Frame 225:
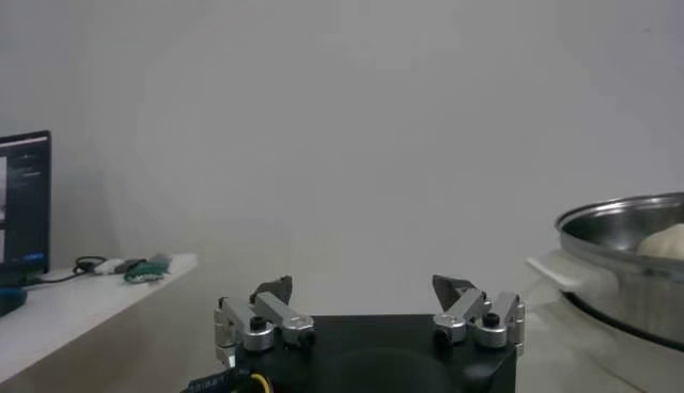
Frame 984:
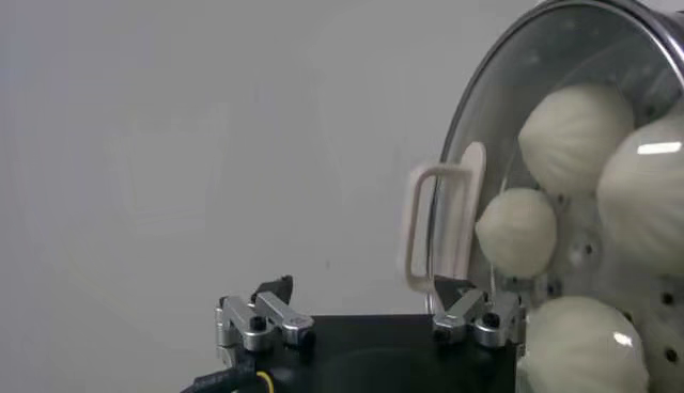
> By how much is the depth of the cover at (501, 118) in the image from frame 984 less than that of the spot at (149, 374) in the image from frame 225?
44.5 cm.
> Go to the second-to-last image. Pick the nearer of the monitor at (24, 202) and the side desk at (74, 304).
The side desk.
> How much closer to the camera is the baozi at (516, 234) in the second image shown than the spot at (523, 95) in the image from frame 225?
31.5 cm.
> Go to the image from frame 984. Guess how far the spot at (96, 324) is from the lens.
~52.1 cm.
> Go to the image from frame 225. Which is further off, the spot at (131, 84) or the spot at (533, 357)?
The spot at (131, 84).
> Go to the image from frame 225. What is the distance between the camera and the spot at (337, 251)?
~68.3 cm.
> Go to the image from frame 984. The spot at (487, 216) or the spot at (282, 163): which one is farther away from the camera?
The spot at (282, 163).
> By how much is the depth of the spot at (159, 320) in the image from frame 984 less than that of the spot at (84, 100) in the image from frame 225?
18.4 cm.
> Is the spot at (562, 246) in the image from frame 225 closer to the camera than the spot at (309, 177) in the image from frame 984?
Yes.
